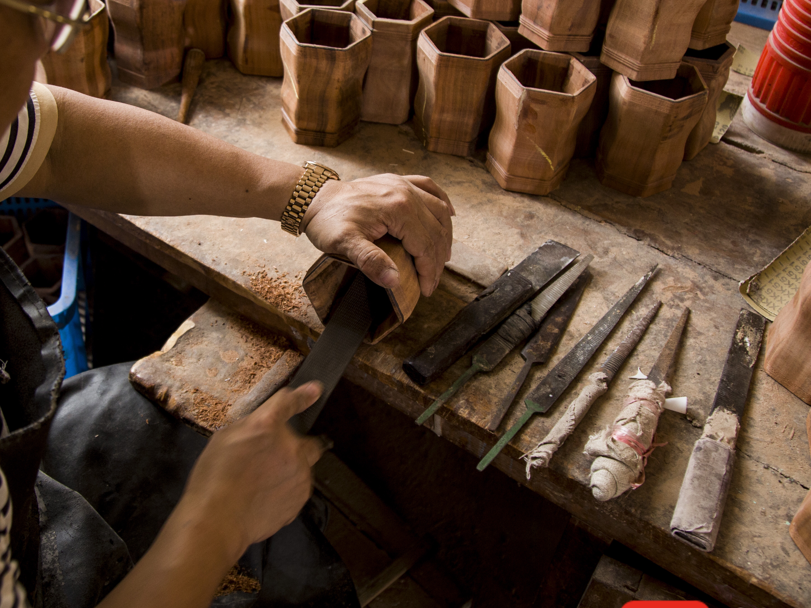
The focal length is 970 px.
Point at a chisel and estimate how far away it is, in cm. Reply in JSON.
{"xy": [717, 442], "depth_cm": 92.0}
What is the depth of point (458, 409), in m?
0.969
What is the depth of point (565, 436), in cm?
92.6
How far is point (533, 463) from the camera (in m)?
0.917
